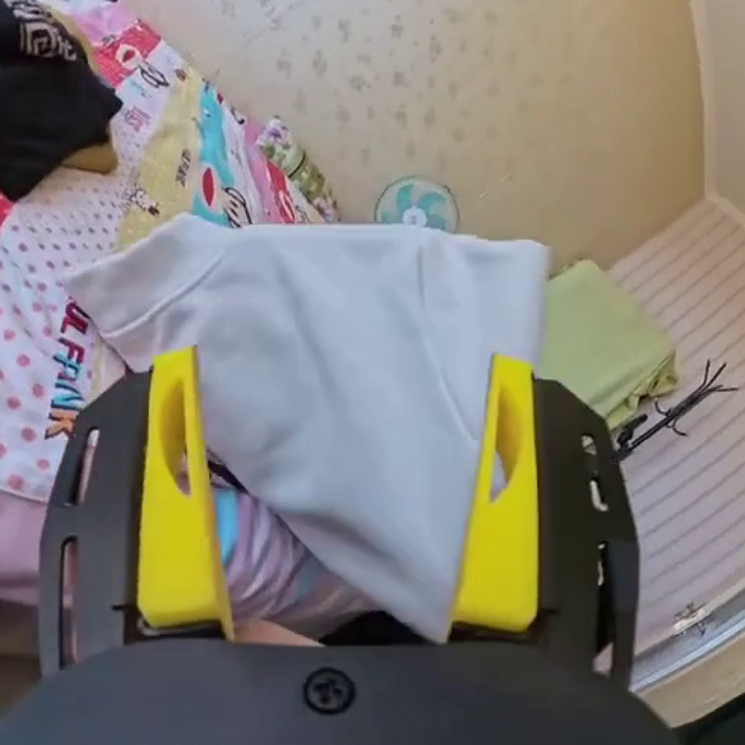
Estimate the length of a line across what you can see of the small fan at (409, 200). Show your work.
True span ≈ 33.8 cm
Endpoints: (379, 197), (456, 207)
Span in the image = √((456 - 379)² + (207 - 197)²) = 78 px
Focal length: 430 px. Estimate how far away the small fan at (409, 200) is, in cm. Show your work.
Distance from the camera = focal length × true span / span in the image = 430 × 33.8 / 78 = 186.3 cm
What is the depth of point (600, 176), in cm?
212.0
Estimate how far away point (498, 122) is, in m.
1.775
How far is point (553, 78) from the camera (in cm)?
164.4
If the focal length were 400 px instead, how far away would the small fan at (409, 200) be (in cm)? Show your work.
Distance from the camera = focal length × true span / span in the image = 400 × 33.8 / 78 = 173.3 cm
